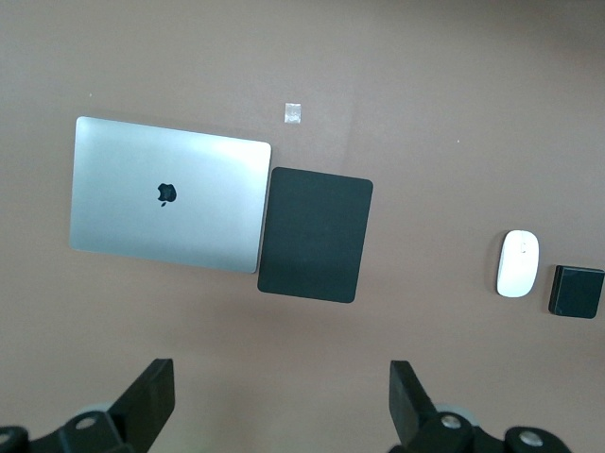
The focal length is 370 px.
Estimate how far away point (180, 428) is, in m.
0.646
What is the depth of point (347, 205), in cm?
58.9
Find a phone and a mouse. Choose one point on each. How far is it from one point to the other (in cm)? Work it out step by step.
Phone: pixel (577, 291), depth ≈ 60.3 cm
Mouse: pixel (518, 263), depth ≈ 58.4 cm
Difference across the image ≈ 11.9 cm
Depth difference = 60.3 - 58.4 = 1.9 cm
Straight-line distance = √(difference across the image² + depth difference²) = √(11.9² + 1.9²) = 12.1 cm
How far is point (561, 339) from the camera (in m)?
0.624
